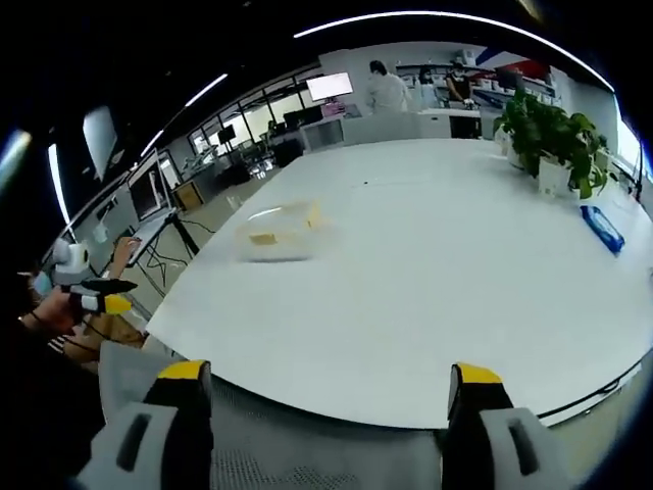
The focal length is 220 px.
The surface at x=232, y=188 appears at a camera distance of 4170 millimeters.
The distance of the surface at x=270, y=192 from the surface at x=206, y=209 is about 3651 millimeters.
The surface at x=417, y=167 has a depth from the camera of 600 millimeters.
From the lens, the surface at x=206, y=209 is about 3642 millimeters away.
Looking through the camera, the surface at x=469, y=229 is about 343 millimeters away.
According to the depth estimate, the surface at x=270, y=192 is 788 millimeters from the camera.
